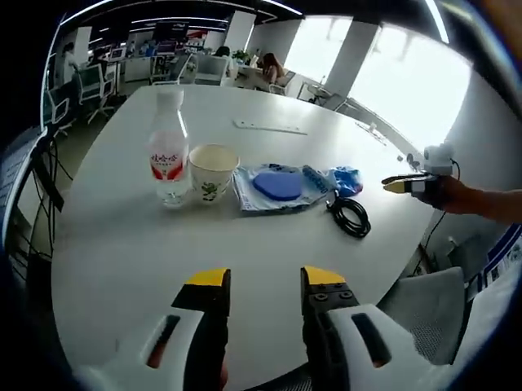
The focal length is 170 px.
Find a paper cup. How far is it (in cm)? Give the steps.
Pixel: (213, 162)
Opposite edges: (211, 144), (219, 198)
Span in pixels = sqrt((219 - 211)^2 + (198 - 144)^2) = 55 px
True span ≈ 8.6 cm
Depth = focal length * true span / span in pixels = 170 * 8.6 / 55 = 26.6 cm
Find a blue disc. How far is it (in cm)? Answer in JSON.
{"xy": [280, 186], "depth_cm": 34.1}
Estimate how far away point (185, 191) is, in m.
0.242
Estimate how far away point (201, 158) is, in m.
0.244
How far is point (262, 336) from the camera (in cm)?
15.6
